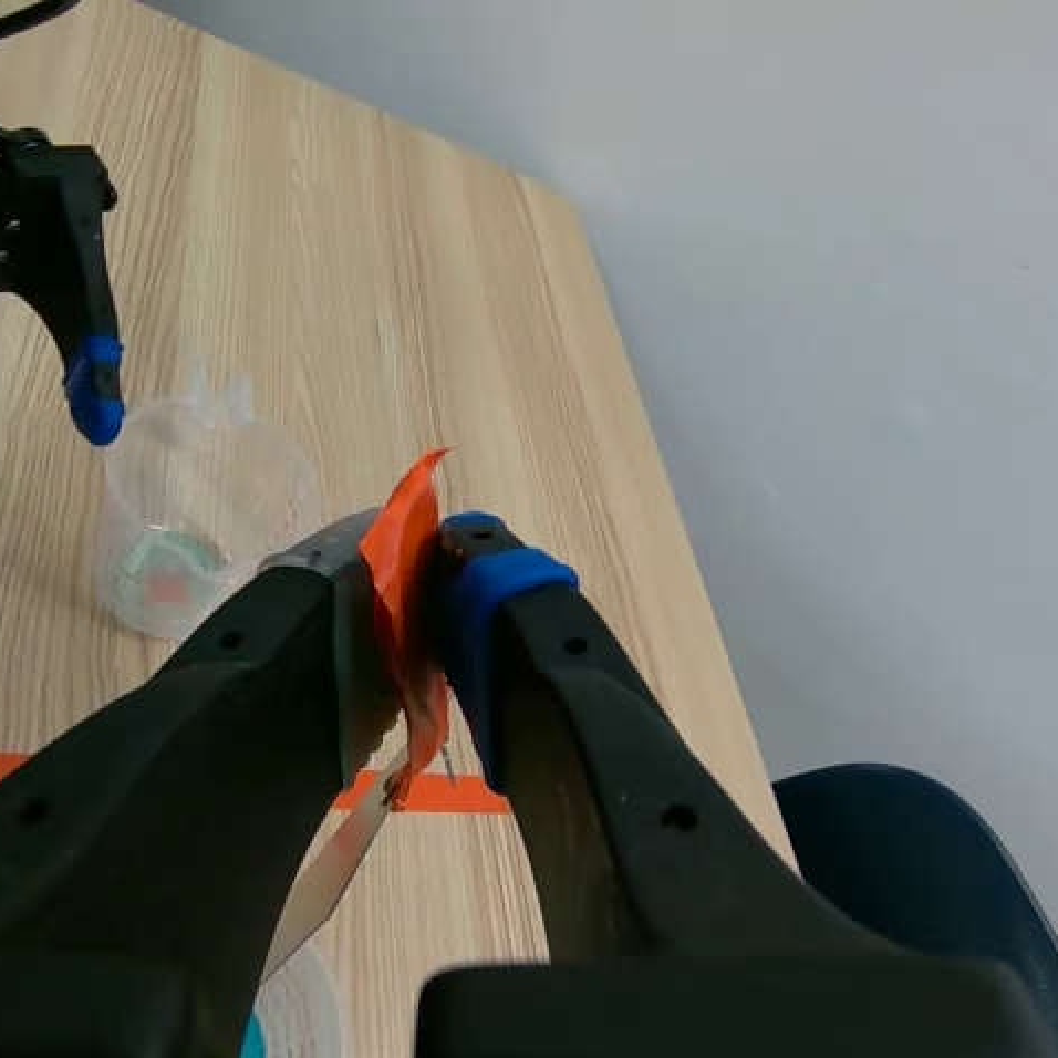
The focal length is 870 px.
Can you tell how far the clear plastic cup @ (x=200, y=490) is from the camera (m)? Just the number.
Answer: 0.477
